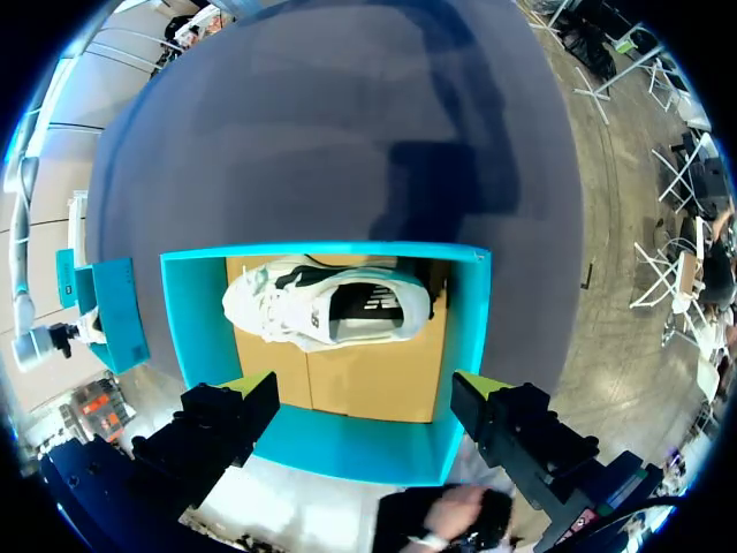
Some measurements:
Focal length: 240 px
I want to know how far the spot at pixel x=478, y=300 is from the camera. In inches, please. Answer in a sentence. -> The depth of the spot at pixel x=478, y=300 is 8 in.
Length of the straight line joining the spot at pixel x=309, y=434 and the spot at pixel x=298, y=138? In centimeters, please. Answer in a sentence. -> Measured point to point, the spot at pixel x=309, y=434 and the spot at pixel x=298, y=138 are 46 cm apart.
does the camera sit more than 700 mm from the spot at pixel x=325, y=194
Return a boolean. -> False
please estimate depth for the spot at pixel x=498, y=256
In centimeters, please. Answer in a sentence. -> The spot at pixel x=498, y=256 appears at a camera distance of 30 cm.
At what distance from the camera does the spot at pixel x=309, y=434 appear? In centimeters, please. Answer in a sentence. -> The z-distance from the camera to the spot at pixel x=309, y=434 is 32 cm.
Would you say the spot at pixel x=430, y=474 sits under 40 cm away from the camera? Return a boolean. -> True
